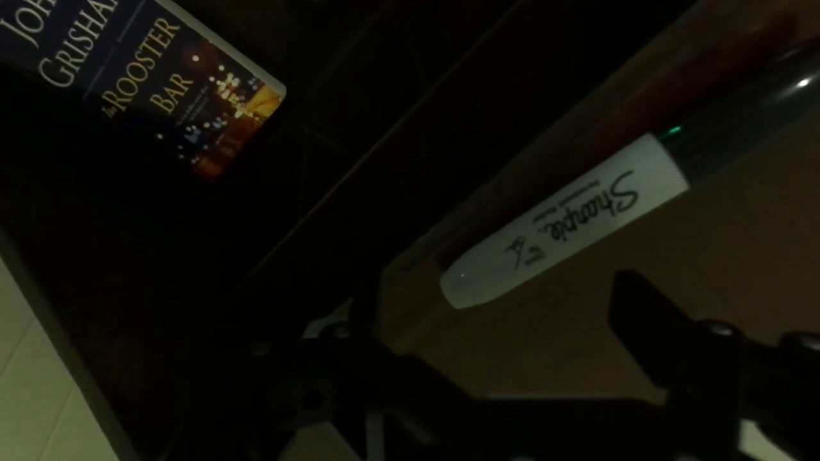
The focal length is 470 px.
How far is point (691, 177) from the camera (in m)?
0.145
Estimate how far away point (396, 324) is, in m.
0.199
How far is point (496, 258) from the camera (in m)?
0.165
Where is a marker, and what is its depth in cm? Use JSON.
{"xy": [653, 170], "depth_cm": 14.6}
